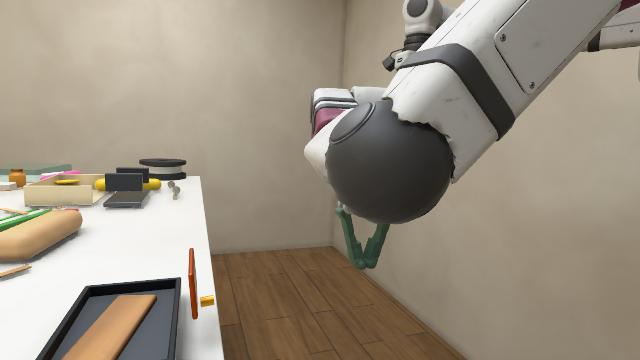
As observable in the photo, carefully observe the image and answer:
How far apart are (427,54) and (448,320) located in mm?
1742

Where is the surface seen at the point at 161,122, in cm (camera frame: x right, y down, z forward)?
(-114.1, -41.4, 244.4)

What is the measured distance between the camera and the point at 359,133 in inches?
8.23

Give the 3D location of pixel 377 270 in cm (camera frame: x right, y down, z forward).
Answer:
(39.4, 62.0, 232.5)

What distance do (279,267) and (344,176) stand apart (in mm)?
2410

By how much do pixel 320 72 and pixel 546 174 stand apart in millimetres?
1977

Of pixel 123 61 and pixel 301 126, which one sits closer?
pixel 123 61

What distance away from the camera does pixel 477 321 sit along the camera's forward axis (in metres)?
1.51

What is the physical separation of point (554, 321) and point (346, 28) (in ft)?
8.05

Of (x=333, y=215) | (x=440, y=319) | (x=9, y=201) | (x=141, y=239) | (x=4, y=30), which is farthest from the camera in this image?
(x=333, y=215)

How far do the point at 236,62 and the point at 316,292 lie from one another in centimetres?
175.9

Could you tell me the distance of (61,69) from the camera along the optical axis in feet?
7.21

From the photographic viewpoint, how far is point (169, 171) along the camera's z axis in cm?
160.7

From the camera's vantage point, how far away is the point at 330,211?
3010mm

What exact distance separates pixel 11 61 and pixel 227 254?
6.161 ft

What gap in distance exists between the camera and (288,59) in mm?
2693

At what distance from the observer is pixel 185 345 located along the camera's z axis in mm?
395

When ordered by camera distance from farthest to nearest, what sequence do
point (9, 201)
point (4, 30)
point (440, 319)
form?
point (4, 30) > point (440, 319) > point (9, 201)

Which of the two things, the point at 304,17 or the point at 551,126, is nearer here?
the point at 551,126

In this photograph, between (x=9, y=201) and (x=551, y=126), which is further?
(x=551, y=126)

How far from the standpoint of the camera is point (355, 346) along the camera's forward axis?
63.65 inches

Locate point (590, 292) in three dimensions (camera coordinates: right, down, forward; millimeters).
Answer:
(859, 357, 1079)

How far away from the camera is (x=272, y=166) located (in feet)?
9.09
